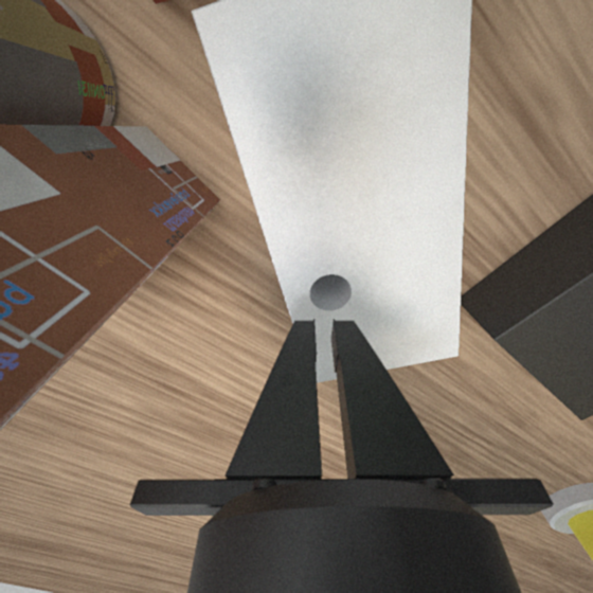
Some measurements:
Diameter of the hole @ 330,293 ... 0.8 in
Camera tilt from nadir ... 30°
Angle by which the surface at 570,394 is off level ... 0°
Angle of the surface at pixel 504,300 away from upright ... 0°
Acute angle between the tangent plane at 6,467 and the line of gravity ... 90°
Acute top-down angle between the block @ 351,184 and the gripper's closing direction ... 76°
